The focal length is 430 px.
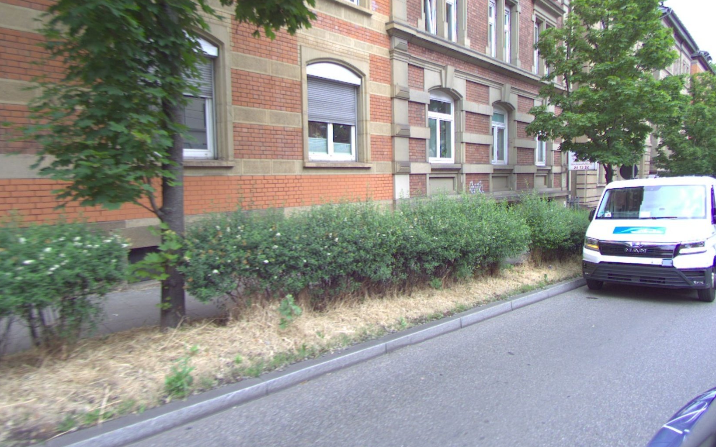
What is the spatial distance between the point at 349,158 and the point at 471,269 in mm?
3860

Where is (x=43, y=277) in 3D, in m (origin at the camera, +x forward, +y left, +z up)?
(2.81, 2.13, -0.36)

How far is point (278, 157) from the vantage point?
27.4ft

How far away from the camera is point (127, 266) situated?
3.44m

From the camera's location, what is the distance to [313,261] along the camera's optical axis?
4697 millimetres

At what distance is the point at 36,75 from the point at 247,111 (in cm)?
459

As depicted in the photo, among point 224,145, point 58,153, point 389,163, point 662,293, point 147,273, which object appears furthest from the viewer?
point 389,163

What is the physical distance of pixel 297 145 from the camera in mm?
8672

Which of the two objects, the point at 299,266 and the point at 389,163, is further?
the point at 389,163

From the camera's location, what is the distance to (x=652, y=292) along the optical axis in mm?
8766

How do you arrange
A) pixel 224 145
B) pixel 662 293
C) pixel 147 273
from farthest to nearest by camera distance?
pixel 662 293
pixel 224 145
pixel 147 273

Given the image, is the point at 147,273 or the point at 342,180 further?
the point at 342,180

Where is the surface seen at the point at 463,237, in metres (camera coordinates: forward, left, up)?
(6.86, -1.62, -0.20)

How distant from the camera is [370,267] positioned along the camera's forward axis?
5.51 metres

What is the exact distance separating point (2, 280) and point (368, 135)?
833 centimetres

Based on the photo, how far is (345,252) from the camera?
5075mm

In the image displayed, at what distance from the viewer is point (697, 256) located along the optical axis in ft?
25.3

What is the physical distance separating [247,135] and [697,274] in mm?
8054

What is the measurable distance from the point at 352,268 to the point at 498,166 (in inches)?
446

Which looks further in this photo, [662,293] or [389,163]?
[389,163]

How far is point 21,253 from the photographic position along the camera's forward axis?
2.87 metres

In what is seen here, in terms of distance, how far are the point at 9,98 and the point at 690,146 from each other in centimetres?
3055

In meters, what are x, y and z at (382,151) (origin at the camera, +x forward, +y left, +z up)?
(10.64, -0.59, 1.70)
